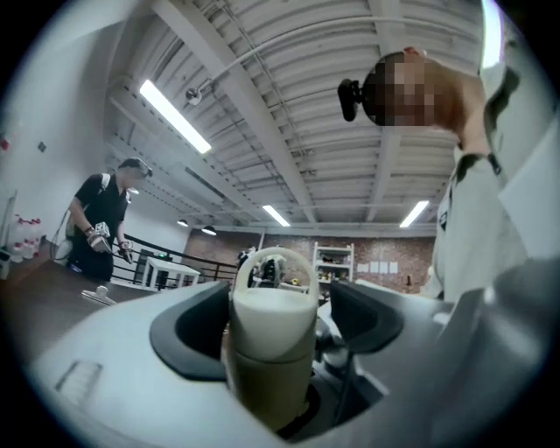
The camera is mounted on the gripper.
What's the z-distance of the point at (332, 273) from the camera?
A: 10.7 feet
B: 5.5 feet
C: 21.1 feet
D: 2.8 feet
=> A
distance from the point at (221, 232) to the point at (325, 276)?
A: 5.3 feet
B: 14.8 feet
C: 24.9 feet
D: 8.8 feet
=> B
please estimate depth for the point at (221, 232)
A: 8.1 feet
B: 12.1 feet
C: 18.1 feet
=> C
